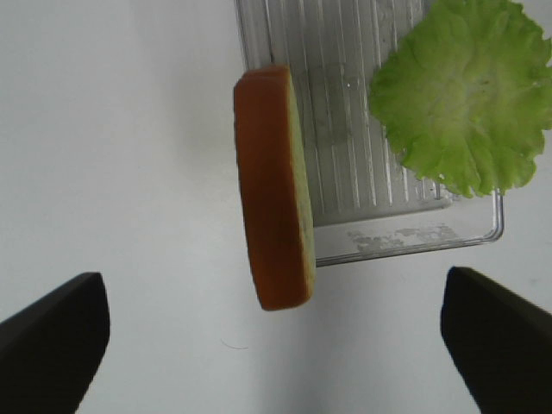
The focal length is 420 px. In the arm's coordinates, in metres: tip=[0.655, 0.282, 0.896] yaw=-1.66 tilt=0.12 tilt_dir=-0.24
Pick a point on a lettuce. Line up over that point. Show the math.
Lettuce: at (461, 98)
Where the gripper would land: (265, 175)
Gap right in the picture ~ 0.114 m
Gap up in the picture ~ 0.051 m
Picture right, in the arm's axes = (cos(yaw), sin(yaw)) = (cos(-1.66), sin(-1.66)) = (-0.089, -0.996)
Picture up, in the arm's axes = (-sin(yaw), cos(yaw)) = (0.996, -0.089)
Move = gap right * picture right + gap up * picture up = 0.114 * (-0.089, -0.996) + 0.051 * (0.996, -0.089) = (0.041, -0.118) m
Target = tip + move = (0.655, 0.282) + (0.041, -0.118) = (0.696, 0.164) m
Distance to move = sqrt(0.041**2 + (-0.118)**2) = 0.125 m
Lined up before the move (within 0.02 m)? 0.125 >= 0.02, so no
